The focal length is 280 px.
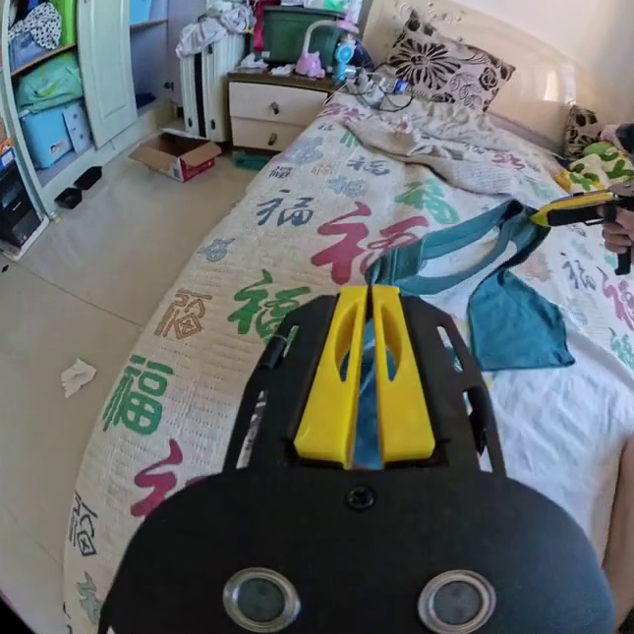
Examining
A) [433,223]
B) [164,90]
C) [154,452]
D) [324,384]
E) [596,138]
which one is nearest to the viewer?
[324,384]

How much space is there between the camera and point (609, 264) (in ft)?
1.605

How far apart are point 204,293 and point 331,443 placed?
0.356 m

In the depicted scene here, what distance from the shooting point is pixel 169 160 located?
44.82 inches

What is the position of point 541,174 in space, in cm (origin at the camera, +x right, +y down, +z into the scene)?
(89.0, -56.0, 76.1)

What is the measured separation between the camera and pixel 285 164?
58.9cm

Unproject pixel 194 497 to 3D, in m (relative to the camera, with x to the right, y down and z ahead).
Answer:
(-0.029, 0.041, 0.053)

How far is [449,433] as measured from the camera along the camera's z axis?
62 millimetres

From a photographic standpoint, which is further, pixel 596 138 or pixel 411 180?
pixel 596 138

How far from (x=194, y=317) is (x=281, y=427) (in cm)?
32.6

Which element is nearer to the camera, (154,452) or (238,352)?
(154,452)

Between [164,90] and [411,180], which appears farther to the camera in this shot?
[164,90]

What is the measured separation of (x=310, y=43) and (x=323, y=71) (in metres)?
0.172

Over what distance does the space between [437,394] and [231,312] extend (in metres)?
0.326

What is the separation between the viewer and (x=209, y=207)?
1167 millimetres

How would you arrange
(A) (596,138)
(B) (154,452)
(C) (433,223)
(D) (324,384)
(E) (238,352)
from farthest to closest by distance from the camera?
1. (A) (596,138)
2. (C) (433,223)
3. (E) (238,352)
4. (B) (154,452)
5. (D) (324,384)

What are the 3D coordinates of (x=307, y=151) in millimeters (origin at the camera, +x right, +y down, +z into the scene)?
(-38, -416, 625)

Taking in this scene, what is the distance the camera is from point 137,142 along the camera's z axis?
4.776 ft

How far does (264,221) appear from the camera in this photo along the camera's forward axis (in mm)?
464

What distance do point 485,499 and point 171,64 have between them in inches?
99.44

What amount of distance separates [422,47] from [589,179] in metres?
0.987

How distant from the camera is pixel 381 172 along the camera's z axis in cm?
59.0

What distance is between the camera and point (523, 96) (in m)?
0.949
